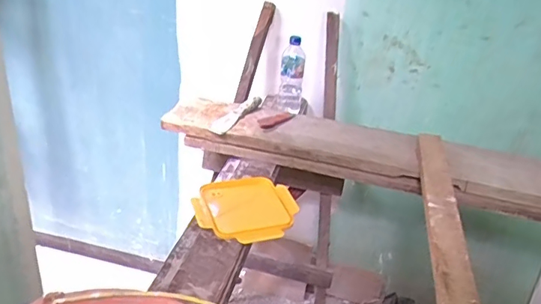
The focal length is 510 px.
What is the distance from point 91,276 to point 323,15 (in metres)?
1.457

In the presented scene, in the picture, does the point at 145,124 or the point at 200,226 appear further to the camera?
the point at 145,124

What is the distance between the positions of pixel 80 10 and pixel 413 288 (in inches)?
59.32

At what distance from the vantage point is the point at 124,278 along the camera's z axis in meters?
2.130

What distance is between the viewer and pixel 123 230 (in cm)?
205.0

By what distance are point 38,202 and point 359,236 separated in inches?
49.93

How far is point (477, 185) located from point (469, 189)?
0.022m

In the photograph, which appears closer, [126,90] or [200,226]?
[200,226]

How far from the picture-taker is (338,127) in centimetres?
128.5

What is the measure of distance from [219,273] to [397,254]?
1.045 metres

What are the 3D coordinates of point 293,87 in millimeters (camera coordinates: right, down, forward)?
(65, -184, 1443)

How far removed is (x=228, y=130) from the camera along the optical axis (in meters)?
1.215

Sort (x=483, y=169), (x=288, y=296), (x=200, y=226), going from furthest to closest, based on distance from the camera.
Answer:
(x=288, y=296) → (x=483, y=169) → (x=200, y=226)

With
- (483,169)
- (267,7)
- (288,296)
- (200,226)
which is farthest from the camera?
(288,296)

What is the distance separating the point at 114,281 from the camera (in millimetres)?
2132

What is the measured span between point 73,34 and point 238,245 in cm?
115.8

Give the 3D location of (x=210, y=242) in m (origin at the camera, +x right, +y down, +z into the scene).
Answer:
(-0.111, 0.169, 0.951)

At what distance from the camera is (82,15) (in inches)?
67.14

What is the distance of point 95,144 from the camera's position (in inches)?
74.16

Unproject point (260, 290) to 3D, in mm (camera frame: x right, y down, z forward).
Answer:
(-38, 521, 1906)

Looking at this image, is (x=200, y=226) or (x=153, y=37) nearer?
(x=200, y=226)

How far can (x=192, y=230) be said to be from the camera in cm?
98.9

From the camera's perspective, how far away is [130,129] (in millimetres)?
1826
